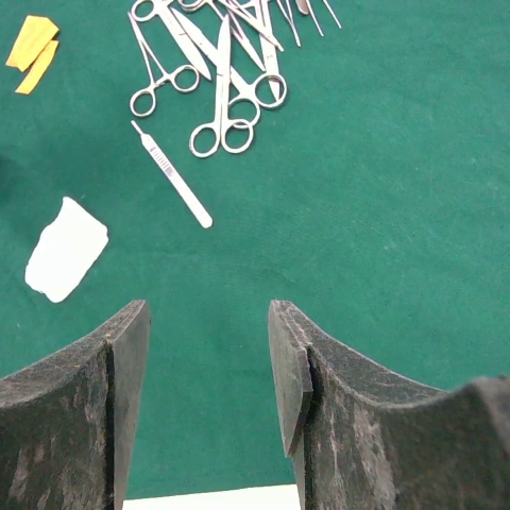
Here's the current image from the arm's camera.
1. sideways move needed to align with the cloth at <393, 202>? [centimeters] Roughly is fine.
That's 12 centimeters to the right.
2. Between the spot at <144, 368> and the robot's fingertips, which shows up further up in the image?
In the image, the robot's fingertips appear further up.
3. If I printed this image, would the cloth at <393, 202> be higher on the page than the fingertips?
Yes.
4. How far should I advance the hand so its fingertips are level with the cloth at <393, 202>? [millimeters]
Something like 122 millimeters.
